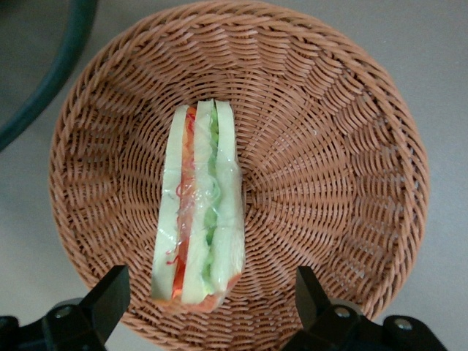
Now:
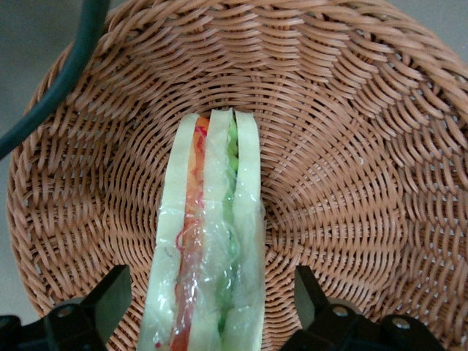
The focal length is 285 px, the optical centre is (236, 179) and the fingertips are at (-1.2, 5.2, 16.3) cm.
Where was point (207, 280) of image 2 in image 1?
[198, 211]
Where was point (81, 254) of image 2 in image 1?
[104, 223]
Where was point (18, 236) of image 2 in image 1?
[58, 207]
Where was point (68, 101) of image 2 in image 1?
[91, 101]
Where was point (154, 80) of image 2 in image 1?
[153, 82]
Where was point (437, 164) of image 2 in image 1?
[366, 129]
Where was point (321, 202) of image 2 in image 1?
[286, 166]
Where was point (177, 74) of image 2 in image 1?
[170, 76]
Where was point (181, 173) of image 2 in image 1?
[177, 147]
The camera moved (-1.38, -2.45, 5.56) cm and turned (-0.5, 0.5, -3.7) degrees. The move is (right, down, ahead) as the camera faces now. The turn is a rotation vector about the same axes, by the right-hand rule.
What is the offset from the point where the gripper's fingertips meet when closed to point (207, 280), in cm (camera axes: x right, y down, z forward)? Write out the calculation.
Match in image 1: (198, 211)
Lens distortion: small
With the camera's turn undone = (198, 211) rotated by (0.5, -0.5, 3.7) degrees = (194, 206)
Parallax in y = 206 - 280 = -74 px
Pixels from centre = 206 - 179 = 27 px
Depth = (focal length * move down - pixels from centre * move ahead) / parallax = (285 * (-2.45) - 27 * 5.56) / (-74) = (-698.25 - 150.12) / (-74) = -848.37 / (-74) = 11.5 cm
Right of the camera = (x - centre x) * depth / focal length = (207 - 236) * 11.5 / 285 = -1.2 cm
Down from the camera = (y - centre y) * depth / focal length = (280 - 179) * 11.5 / 285 = 4.1 cm
Offset = (right, down, depth) - fingertips = (-1.2, 4.1, 11.5) - (-1.2, 5.2, 16.3) = (0.0, -1.1, -4.8) cm
Between the fingers? no
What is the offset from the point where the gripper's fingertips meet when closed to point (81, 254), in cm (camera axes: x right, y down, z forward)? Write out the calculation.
Match in image 1: (104, 223)
Lens distortion: small
With the camera's turn undone = (104, 223) rotated by (0.5, -0.5, 3.7) degrees = (99, 212)
Parallax in y = 212 - 254 = -42 px
Pixels from centre = 212 - 179 = 33 px
Depth = (focal length * move down - pixels from centre * move ahead) / parallax = (285 * (-2.45) - 33 * 5.56) / (-42) = (-698.25 - 183.48) / (-42) = -881.73 / (-42) = 21.0 cm
Right of the camera = (x - centre x) * depth / focal length = (81 - 236) * 21.0 / 285 = -11.4 cm
Down from the camera = (y - centre y) * depth / focal length = (254 - 179) * 21.0 / 285 = 5.5 cm
Offset = (right, down, depth) - fingertips = (-11.4, 5.5, 21.0) - (-1.2, 5.2, 16.3) = (-10.2, 0.3, 4.7) cm
Between the fingers? no
